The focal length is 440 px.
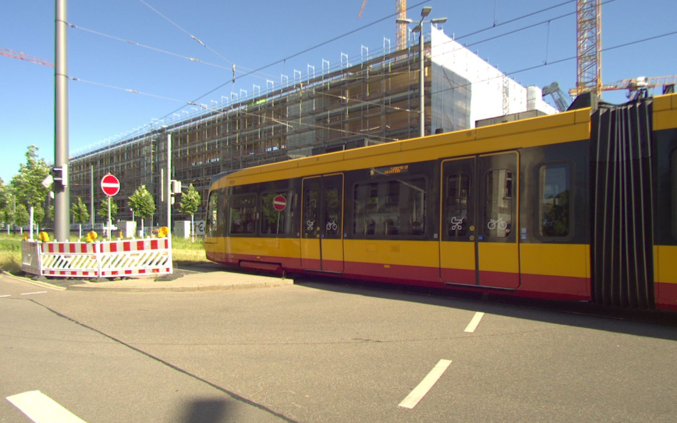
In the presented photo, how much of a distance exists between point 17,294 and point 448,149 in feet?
32.6

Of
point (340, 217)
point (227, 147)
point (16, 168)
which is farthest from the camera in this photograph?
point (227, 147)

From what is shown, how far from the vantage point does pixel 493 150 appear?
8115mm

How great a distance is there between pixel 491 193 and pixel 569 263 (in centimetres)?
170

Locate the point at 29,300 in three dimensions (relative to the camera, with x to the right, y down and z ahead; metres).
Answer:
(-6.60, 1.84, 9.01)

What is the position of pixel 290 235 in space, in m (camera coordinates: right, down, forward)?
(-1.32, 0.62, 11.93)

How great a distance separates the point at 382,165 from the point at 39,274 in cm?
1025

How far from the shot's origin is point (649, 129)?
6520 mm

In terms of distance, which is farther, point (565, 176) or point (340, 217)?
point (340, 217)

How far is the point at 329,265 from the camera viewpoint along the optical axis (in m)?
10.8

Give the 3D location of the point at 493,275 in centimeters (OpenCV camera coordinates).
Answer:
(276, 110, 795)

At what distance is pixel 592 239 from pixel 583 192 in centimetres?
75

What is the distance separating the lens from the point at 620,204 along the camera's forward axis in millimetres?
6742

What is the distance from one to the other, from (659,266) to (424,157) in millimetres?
4236

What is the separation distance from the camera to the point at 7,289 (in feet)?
34.4

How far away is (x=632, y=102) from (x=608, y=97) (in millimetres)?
873

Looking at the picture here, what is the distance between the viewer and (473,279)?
8175 millimetres

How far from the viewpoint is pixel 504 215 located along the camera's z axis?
26.6ft

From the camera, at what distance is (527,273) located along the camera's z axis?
299 inches

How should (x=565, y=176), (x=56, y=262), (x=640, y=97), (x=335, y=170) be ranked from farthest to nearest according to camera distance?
(x=56, y=262)
(x=335, y=170)
(x=565, y=176)
(x=640, y=97)

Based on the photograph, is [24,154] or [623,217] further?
[24,154]

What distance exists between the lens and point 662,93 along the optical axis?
6.47m

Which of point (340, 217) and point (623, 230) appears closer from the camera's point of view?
point (623, 230)
